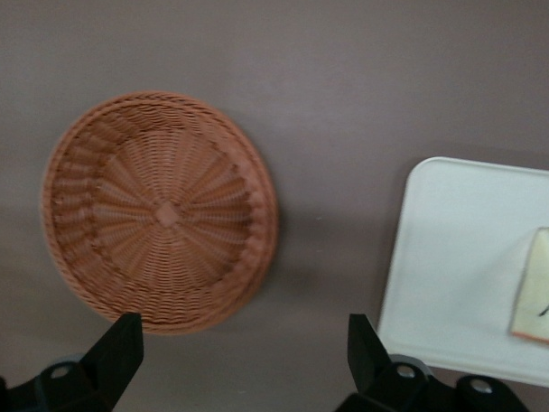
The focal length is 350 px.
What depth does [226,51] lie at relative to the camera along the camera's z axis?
0.430 meters

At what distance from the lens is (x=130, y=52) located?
44.3 cm

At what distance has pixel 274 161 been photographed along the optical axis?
1.453ft

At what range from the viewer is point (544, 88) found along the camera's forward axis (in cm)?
40.0

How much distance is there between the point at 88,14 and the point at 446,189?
49.8cm

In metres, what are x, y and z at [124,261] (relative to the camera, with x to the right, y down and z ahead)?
(-0.202, 0.075, 0.469)

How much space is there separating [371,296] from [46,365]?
0.489m

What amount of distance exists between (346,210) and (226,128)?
0.587ft

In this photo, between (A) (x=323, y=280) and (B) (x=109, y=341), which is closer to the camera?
(B) (x=109, y=341)

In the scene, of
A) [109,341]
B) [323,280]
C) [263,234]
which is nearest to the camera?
[109,341]

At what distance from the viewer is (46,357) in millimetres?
520

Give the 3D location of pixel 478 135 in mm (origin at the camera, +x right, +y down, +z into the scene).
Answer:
(242, -84, 414)

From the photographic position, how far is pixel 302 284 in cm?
46.2

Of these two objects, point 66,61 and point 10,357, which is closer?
point 66,61

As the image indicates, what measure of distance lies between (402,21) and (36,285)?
0.603m

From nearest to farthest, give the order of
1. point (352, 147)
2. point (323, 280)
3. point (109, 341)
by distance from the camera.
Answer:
point (109, 341) < point (352, 147) < point (323, 280)

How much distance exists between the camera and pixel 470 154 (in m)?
0.418

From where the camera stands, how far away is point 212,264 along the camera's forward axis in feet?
1.489

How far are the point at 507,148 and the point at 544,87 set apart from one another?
3.03 inches

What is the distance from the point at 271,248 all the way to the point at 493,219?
273mm

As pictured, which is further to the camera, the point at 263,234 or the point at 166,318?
the point at 166,318

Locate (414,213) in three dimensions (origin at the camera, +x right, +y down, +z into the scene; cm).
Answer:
(17.2, 1.0, 43.2)

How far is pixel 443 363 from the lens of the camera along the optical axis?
1.492 feet
